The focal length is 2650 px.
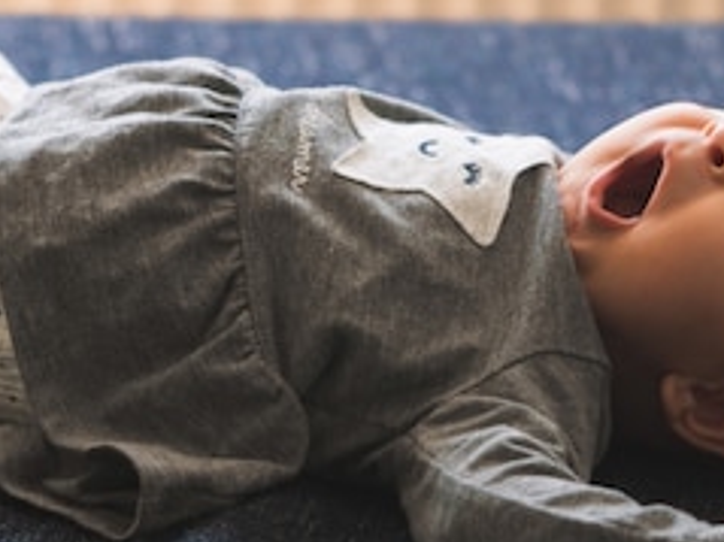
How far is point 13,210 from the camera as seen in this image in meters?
1.30

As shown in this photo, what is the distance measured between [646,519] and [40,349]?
32 centimetres

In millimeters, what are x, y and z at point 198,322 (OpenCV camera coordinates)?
(-79, 25, 1275)

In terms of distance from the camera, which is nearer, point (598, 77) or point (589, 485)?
point (589, 485)

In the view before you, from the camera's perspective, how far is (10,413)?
129 cm

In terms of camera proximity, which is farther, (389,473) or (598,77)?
(598,77)

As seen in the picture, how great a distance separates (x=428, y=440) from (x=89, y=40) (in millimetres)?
682

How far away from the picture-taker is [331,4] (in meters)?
2.53

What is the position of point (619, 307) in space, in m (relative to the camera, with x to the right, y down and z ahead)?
(0.13, 0.02, 1.30)

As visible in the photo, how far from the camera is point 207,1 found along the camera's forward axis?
252cm

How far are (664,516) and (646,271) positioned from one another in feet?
0.62

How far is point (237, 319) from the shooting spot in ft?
4.18

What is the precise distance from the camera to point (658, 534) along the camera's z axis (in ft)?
3.63

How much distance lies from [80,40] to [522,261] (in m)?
0.61

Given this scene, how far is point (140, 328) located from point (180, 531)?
0.12 meters

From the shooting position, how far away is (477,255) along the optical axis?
4.24 ft

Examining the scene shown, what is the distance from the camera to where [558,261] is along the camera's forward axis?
4.25 feet

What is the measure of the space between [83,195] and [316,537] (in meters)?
0.22

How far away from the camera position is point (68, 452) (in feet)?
4.10

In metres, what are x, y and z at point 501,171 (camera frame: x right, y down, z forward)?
(0.07, -0.05, 1.33)
